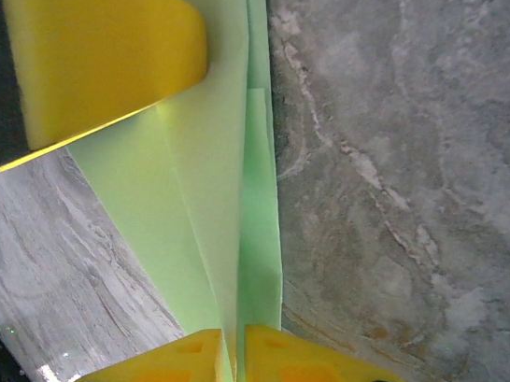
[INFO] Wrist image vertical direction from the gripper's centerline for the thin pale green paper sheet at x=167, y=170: up
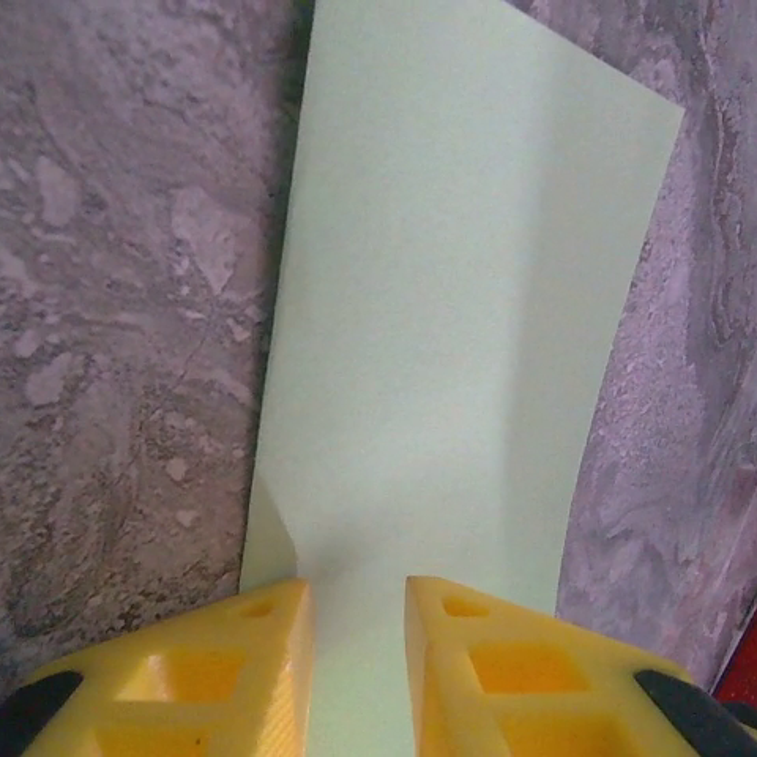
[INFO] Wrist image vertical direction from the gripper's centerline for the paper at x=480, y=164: up
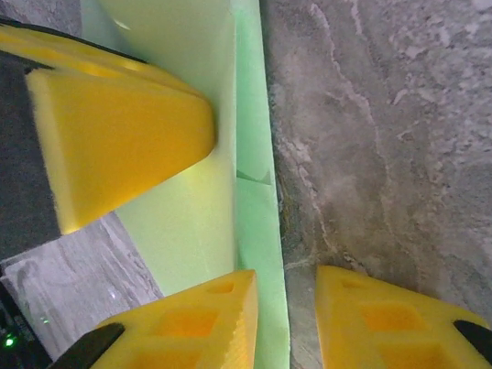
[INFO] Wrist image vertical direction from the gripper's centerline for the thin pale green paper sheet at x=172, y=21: up
